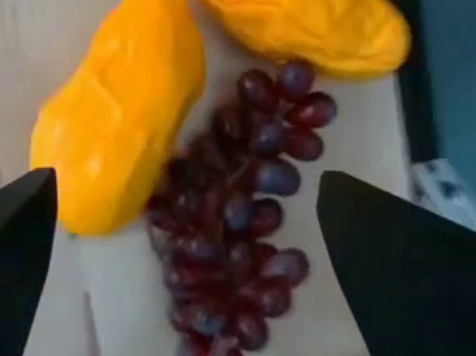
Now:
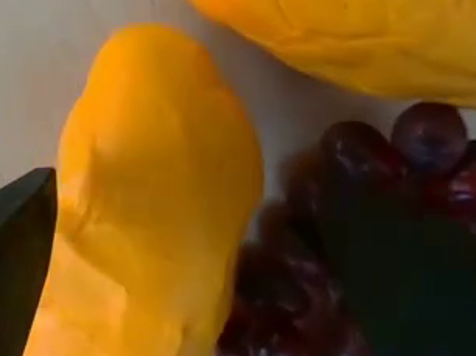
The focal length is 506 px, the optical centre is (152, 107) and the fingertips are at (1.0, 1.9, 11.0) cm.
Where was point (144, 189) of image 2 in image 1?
[145, 57]
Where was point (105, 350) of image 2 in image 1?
[99, 143]
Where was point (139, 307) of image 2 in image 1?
[127, 119]
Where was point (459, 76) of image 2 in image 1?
[313, 37]
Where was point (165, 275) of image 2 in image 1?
[149, 99]
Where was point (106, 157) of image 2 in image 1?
[130, 37]
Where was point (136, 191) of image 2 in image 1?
[141, 57]
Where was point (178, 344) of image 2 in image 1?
[143, 146]
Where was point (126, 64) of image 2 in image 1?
out of view
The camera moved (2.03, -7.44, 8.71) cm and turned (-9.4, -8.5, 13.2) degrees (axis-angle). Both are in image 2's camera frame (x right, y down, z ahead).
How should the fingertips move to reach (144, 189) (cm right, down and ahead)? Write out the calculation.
Same point in image 1: (145, 57)
Lens distortion: small
Without the rotation = (145, 57) rotated by (9.4, 8.5, -13.2) degrees = (199, -35)
Parallax in y = -35 - 189 = -224 px
Pixels from centre = -35 - 107 = -142 px
Depth = (focal length * move down - pixels from centre * move ahead) / parallax = (506 * (-7.44) - (-142) * 8.71) / (-224) = (-3764.64 - (-1236.82)) / (-224) = -2527.82 / (-224) = 11.3 cm
Right of the camera = (x - centre x) * depth / focal length = (144 - 152) * 11.3 / 506 = -0.2 cm
Down from the camera = (y - centre y) * depth / focal length = (189 - 107) * 11.3 / 506 = 1.8 cm
From the fingertips = (right, down, depth) - fingertips = (-0.2, 1.8, 11.3) - (1.0, 1.9, 11.0) = (-1.2, -0.1, 0.3) cm
Between the fingers? yes
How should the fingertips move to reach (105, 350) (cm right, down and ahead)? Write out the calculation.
Same point in image 1: (99, 143)
Lens distortion: small
Without the rotation = (99, 143) rotated by (9.4, 8.5, -13.2) degrees = (174, 63)
Parallax in y = 63 - 350 = -287 px
Pixels from centre = 63 - 107 = -44 px
Depth = (focal length * move down - pixels from centre * move ahead) / parallax = (506 * (-7.44) - (-44) * 8.71) / (-287) = (-3764.64 - (-383.24)) / (-287) = -3381.4 / (-287) = 11.8 cm
Right of the camera = (x - centre x) * depth / focal length = (105 - 152) * 11.8 / 506 = -1.1 cm
Down from the camera = (y - centre y) * depth / focal length = (350 - 107) * 11.8 / 506 = 5.7 cm
From the fingertips = (right, down, depth) - fingertips = (-1.1, 5.7, 11.8) - (1.0, 1.9, 11.0) = (-2.1, 3.8, 0.8) cm
Between the fingers? no
